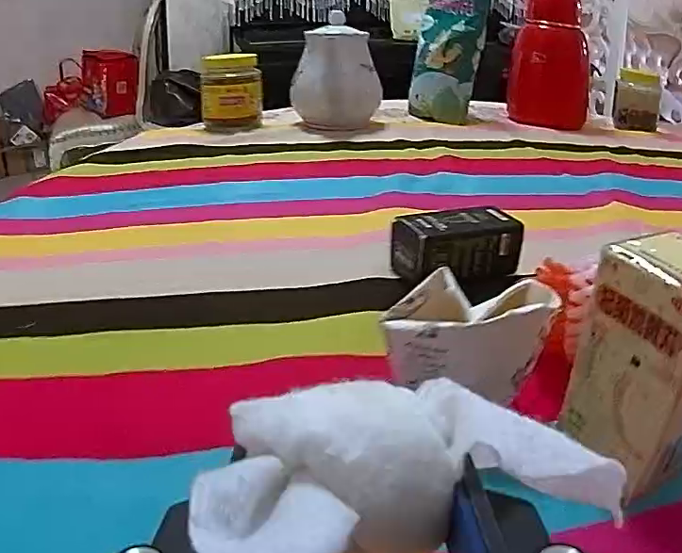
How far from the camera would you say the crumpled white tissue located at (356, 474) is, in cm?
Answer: ~9.5 cm.
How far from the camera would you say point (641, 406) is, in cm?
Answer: ~19.2 cm.
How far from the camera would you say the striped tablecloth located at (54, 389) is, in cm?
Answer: ~27.3 cm.
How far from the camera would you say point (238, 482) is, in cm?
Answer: ~9.0 cm.
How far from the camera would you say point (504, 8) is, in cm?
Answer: ~254.1 cm.
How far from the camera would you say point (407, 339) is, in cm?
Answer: ~24.2 cm.
